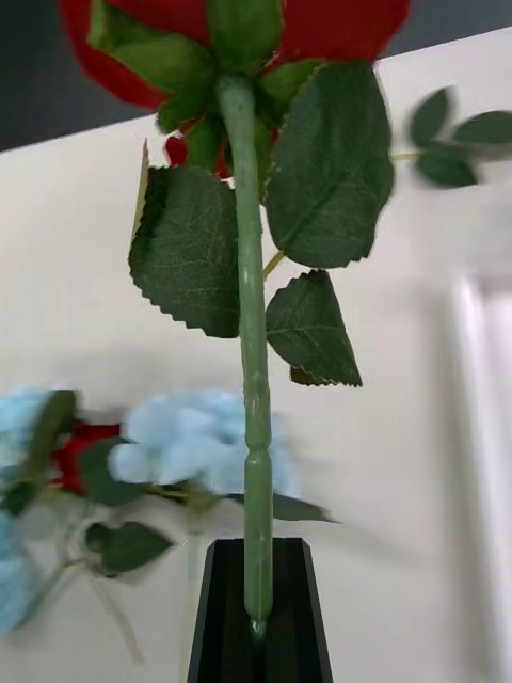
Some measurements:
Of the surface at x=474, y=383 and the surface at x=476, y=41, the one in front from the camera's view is the surface at x=474, y=383.
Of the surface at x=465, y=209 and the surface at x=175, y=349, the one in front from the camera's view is the surface at x=465, y=209.
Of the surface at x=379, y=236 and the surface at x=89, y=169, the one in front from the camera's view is the surface at x=379, y=236.
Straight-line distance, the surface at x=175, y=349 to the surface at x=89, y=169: 267 millimetres.
